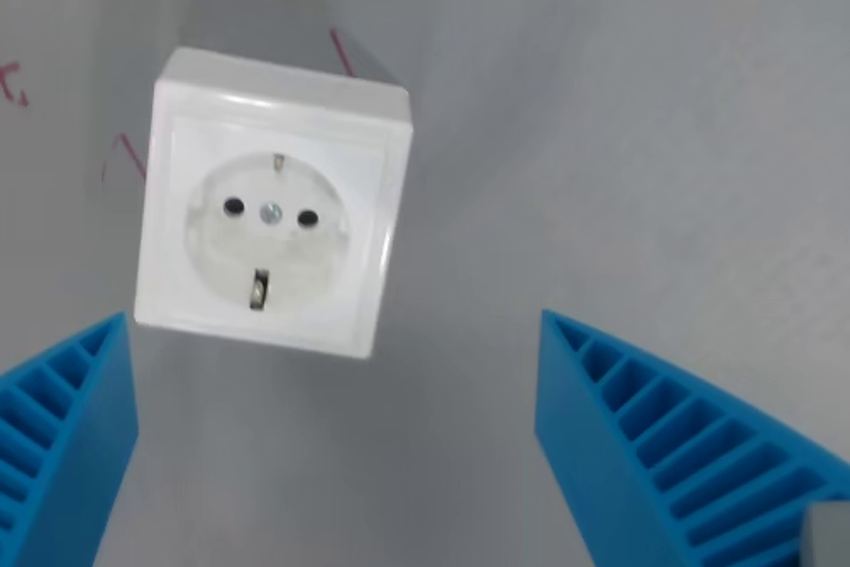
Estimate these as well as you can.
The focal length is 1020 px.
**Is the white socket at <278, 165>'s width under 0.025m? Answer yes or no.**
No.

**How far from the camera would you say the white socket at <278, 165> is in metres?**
0.243m.

